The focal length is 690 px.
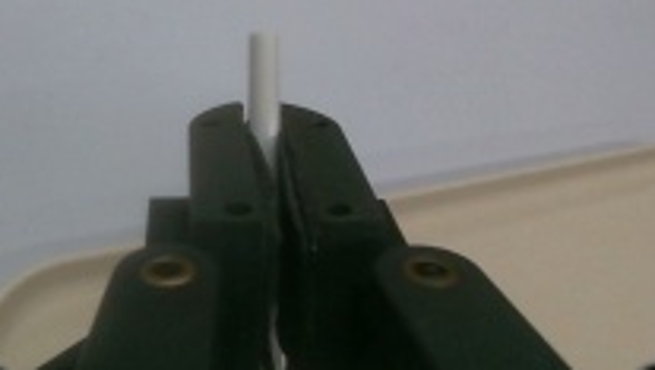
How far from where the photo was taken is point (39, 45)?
0.23m

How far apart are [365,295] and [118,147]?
17.5 cm

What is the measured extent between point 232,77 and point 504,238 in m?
0.13

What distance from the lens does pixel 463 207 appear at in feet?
0.99

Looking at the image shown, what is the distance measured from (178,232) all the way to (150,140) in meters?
0.17

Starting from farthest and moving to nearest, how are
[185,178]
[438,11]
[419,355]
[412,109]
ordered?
[438,11] > [412,109] > [185,178] > [419,355]

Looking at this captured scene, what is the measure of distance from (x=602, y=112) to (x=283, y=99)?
0.653 ft

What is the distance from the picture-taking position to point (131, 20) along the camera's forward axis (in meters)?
0.26

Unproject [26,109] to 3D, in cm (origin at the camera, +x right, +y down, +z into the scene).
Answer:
(-10.3, -2.5, 22.1)

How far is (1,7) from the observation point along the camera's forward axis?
234mm

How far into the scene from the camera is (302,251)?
80mm

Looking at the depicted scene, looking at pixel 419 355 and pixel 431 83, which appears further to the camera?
pixel 431 83

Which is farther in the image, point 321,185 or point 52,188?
point 52,188

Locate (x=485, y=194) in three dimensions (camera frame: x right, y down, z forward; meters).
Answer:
(0.065, 0.003, 0.310)

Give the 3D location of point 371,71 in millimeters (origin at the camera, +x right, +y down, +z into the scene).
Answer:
(19, -53, 321)

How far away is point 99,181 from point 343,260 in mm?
164

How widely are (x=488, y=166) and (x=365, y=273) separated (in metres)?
0.26

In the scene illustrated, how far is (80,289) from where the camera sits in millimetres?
199

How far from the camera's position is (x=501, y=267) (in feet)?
0.97

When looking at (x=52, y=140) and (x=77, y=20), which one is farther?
(x=77, y=20)

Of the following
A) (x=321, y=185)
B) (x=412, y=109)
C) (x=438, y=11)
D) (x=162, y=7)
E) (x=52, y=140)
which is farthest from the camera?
(x=438, y=11)

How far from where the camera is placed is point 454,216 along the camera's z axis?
0.30 m

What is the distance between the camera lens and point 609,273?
329 millimetres
